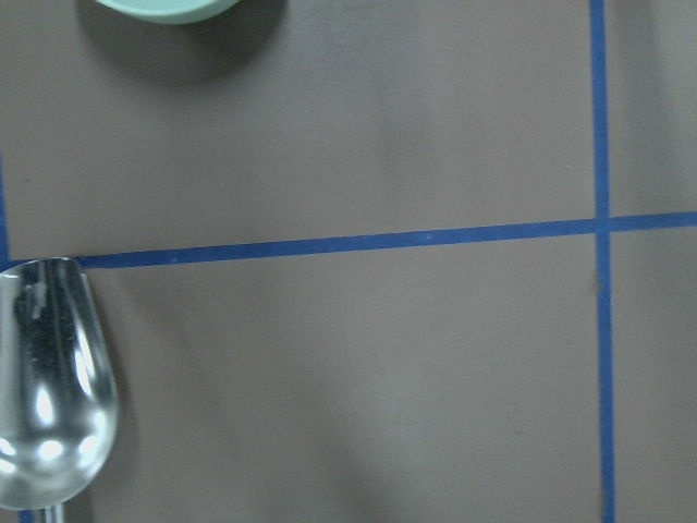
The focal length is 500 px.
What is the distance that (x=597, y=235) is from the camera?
344 mm

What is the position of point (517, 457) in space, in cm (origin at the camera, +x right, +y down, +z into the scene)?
(11.8, 13.8, 35.3)

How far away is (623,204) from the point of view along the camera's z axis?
0.34m

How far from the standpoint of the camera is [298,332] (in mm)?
343

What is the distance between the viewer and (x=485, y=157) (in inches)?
13.34

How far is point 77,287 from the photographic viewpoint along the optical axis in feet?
1.07

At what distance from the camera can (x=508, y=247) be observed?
0.34 m

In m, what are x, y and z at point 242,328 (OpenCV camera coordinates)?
(-0.073, 0.047, 0.342)

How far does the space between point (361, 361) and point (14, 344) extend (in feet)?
0.72

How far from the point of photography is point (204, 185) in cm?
33.4

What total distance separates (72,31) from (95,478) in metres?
0.30

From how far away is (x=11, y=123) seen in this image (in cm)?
32.8

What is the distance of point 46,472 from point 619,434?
0.38 m

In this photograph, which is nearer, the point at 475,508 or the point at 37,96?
the point at 37,96

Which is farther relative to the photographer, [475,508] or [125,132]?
[475,508]

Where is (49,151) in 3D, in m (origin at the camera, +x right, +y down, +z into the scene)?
(-0.197, -0.071, 0.330)

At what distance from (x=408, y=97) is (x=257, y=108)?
3.96 inches

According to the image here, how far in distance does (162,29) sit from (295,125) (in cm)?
10.5

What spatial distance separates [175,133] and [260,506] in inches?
10.26

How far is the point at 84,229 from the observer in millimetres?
334
